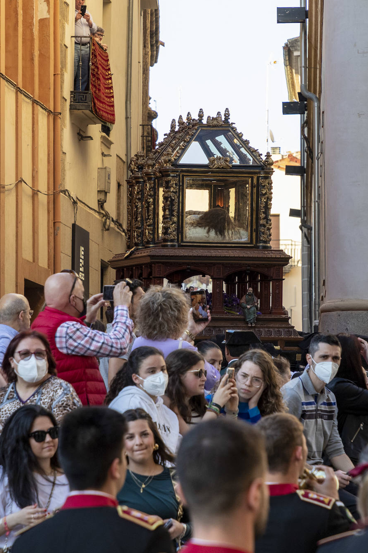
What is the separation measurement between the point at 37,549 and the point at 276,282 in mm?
18550

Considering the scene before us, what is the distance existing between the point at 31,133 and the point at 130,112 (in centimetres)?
1768

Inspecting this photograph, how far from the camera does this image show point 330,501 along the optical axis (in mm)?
6993

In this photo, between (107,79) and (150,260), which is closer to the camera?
(150,260)

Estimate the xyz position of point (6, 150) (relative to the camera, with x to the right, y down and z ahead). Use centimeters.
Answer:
(-270, -191, 2612)

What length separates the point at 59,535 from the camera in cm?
566

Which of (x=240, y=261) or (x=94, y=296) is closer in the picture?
(x=94, y=296)

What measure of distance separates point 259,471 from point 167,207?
64.7ft

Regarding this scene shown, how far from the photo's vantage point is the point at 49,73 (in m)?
30.6

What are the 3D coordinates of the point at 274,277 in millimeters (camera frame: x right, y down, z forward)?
(1272, 20, 24110)

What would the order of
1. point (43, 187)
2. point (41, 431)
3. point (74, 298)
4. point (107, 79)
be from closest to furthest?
point (41, 431)
point (74, 298)
point (43, 187)
point (107, 79)

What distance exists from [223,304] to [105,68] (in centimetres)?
1396

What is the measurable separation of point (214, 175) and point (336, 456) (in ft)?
42.4

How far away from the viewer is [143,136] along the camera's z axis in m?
52.0

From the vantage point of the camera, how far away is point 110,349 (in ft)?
36.0

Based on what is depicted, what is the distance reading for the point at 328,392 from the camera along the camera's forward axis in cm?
1210

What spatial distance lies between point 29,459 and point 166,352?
12.4 feet

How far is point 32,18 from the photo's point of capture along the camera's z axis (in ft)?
95.9

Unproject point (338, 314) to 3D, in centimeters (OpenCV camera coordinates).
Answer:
(174, 43, 1935)

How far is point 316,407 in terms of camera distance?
11.8 m

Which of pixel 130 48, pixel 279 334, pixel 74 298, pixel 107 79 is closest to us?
pixel 74 298

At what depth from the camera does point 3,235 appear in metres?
25.2

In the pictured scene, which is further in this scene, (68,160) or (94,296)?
(68,160)
